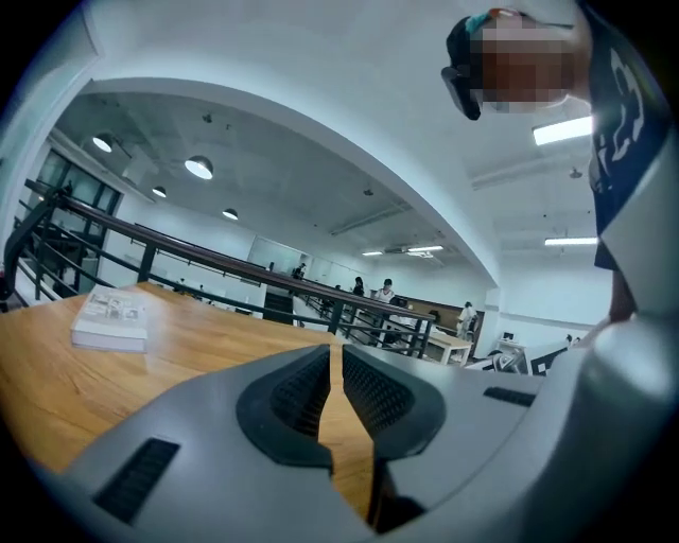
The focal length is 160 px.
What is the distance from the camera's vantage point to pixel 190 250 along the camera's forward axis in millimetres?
685

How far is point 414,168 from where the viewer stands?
4.786ft

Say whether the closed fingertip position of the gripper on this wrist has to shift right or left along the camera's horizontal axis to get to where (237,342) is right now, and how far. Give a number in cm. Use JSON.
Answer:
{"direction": "left", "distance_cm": 32.0}

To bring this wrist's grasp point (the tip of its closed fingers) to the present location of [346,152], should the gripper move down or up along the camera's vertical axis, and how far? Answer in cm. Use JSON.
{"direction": "up", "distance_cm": 106.6}

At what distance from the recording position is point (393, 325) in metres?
2.304

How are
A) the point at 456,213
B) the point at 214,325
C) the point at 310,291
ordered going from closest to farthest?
the point at 214,325
the point at 310,291
the point at 456,213

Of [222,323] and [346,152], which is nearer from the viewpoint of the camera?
[222,323]

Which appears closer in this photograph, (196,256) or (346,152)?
(196,256)

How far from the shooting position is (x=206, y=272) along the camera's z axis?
518.8cm

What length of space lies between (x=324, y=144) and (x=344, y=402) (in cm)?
163.2

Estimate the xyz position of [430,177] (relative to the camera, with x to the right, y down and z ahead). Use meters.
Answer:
(1.086, -1.088, 1.601)

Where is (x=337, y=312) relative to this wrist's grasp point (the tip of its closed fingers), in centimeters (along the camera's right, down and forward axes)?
(-1.2, 26.2, 103.7)

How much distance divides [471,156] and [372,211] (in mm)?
2822

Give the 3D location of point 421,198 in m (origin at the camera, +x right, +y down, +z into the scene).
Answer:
(0.882, -0.748, 1.513)

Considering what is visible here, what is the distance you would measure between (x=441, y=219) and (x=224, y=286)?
6.995 m

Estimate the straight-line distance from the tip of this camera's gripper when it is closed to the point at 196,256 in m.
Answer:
0.978

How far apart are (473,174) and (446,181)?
1.331 meters

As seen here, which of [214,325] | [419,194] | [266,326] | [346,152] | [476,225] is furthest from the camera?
[476,225]

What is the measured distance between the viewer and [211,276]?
17.320 ft

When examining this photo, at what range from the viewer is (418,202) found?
5.192 ft

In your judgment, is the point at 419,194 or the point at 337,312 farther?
the point at 419,194

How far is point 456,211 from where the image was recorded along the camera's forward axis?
190.7 centimetres

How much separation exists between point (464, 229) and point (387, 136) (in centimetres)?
173.4

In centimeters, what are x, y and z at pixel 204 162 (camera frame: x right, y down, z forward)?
(-208.8, -166.3, 178.4)

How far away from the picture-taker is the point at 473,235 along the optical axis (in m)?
2.241

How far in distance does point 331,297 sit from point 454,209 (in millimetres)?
2110

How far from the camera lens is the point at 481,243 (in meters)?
2.451
